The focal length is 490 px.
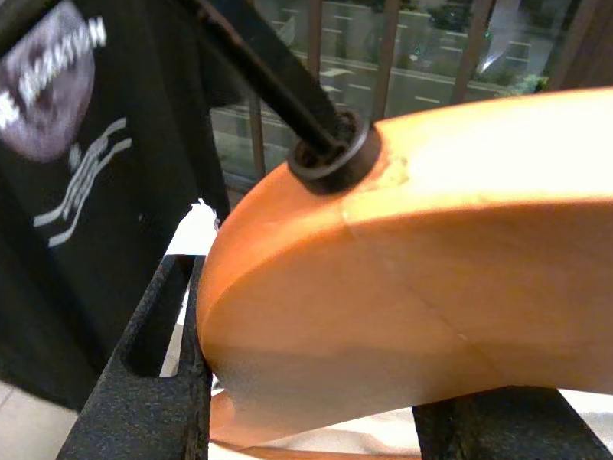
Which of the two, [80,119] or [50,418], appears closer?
[80,119]

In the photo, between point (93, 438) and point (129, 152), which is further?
point (129, 152)

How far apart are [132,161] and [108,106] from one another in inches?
2.33

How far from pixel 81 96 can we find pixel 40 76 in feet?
0.139

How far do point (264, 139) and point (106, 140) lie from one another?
67.7 cm

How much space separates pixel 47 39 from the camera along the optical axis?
1.096ft

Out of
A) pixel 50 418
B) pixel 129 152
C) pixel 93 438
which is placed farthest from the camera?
pixel 50 418

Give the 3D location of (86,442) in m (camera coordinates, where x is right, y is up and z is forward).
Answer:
(-0.030, -0.029, 0.064)

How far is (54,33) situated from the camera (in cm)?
34.0

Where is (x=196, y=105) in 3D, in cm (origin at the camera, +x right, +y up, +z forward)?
(-11.1, 12.5, 49.1)

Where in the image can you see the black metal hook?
(261, 67)

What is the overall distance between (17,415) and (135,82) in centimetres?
115.6

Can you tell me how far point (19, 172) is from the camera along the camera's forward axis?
1.113ft

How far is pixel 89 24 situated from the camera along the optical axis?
368 millimetres

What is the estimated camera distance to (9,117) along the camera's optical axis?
12.64 inches

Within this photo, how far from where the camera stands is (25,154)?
0.339 m

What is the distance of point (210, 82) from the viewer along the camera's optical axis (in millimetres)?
520

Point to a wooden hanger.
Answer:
(460, 273)

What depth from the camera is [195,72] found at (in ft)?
1.572
